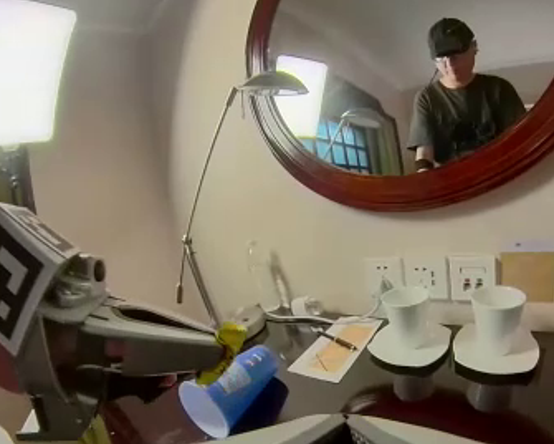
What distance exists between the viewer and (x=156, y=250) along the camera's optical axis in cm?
116.4

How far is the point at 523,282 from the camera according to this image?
0.932 ft

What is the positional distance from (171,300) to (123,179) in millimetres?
586

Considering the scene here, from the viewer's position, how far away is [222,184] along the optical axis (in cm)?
88.9

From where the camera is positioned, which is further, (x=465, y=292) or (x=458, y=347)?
(x=465, y=292)

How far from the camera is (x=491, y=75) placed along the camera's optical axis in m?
0.296

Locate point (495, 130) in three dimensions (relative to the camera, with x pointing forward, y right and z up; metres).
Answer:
(0.300, 0.325, 0.168)

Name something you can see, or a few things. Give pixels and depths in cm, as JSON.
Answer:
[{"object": "yellow wrapper", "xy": [234, 335], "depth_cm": 18.2}, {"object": "blue cup", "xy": [229, 386], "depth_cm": 30.4}]

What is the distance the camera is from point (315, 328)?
53.9 centimetres

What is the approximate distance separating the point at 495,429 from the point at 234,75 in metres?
0.992

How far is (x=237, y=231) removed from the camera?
0.869 metres

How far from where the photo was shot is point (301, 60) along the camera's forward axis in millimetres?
577

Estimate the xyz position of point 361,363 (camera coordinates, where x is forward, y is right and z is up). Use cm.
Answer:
(35.8, 13.6, -23.8)

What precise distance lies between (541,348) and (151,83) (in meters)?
1.712

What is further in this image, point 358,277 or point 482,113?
point 358,277

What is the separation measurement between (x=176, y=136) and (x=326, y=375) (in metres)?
1.097

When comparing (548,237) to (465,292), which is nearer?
(548,237)

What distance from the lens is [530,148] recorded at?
10.13 inches
